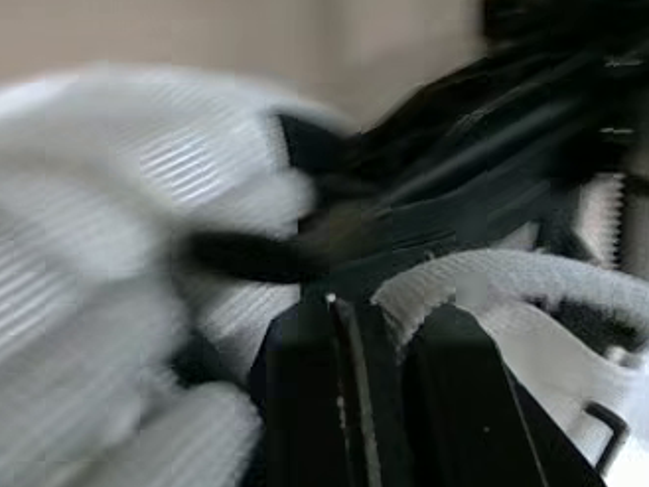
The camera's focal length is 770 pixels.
For pixel <68, 215> and pixel <440, 174>, which is farther from the camera?
(A) pixel <440, 174>
(B) pixel <68, 215>
Answer:
(A) pixel <440, 174>
If you measured straight from pixel <68, 215> to pixel <87, 318> with a ruler, what would you get?
Answer:
0.014 m
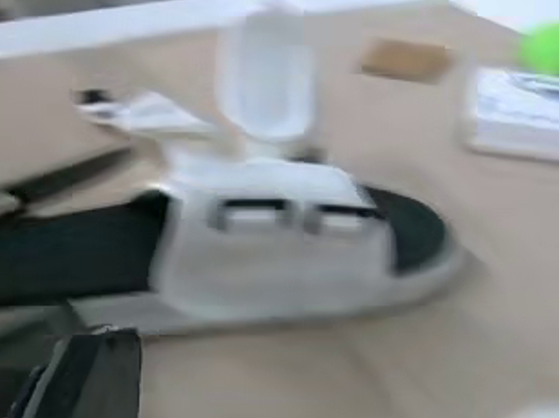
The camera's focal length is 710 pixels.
For pixel <143, 279> and pixel <275, 102>, which is farther from the camera?
(A) pixel <143, 279>
(B) pixel <275, 102>
Answer:
(B) pixel <275, 102>
If you measured straight from pixel <239, 313> to pixel <315, 236> with a ruler, what would you get?
(A) 0.022 m
(B) 0.033 m
(C) 0.078 m
(D) 0.051 m
Answer:
(D) 0.051 m
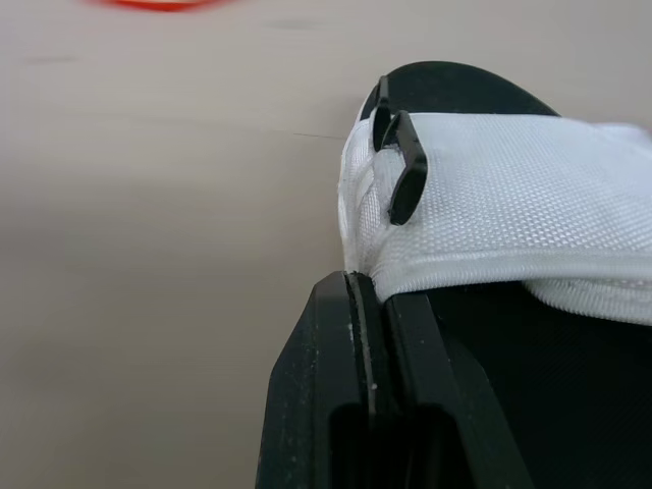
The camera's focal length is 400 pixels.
For pixel <372, 402> and pixel <403, 250>, which is farther from the camera?
(A) pixel <403, 250>
(B) pixel <372, 402>
Answer:
(A) pixel <403, 250>
If you measured straight from pixel <372, 402> to pixel <382, 109> with a ruler, what would you get?
(A) 0.008 m
(B) 0.076 m
(C) 0.035 m
(D) 0.017 m
Answer:
(B) 0.076 m
